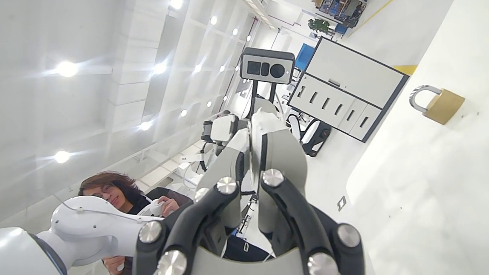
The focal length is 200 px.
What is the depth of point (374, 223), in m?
0.328
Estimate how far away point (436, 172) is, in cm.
25.2
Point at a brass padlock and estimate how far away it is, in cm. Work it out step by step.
Pixel: (445, 102)
Edges: (428, 117), (441, 89)
Span in the image = sqrt((441 - 428)^2 + (117 - 89)^2) = 31 px
True span ≈ 4.1 cm
Distance = focal length * true span / span in the image = 200 * 4.1 / 31 = 26.5 cm
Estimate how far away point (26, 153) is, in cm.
301.3
